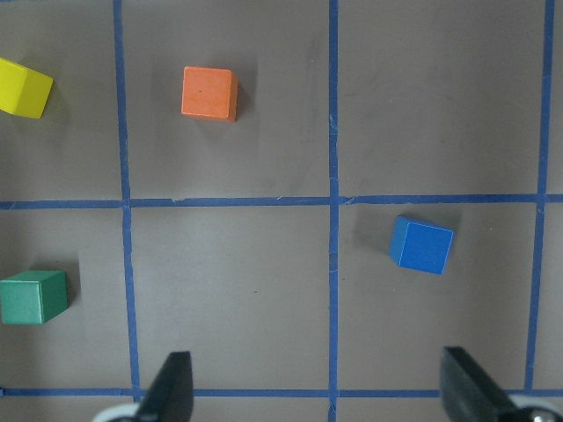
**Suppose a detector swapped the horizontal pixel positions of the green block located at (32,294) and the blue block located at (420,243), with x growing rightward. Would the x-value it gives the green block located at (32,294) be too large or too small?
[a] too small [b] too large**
b

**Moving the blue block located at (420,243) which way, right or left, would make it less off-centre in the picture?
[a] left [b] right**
a

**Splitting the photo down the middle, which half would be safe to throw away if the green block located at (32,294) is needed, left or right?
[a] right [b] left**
a

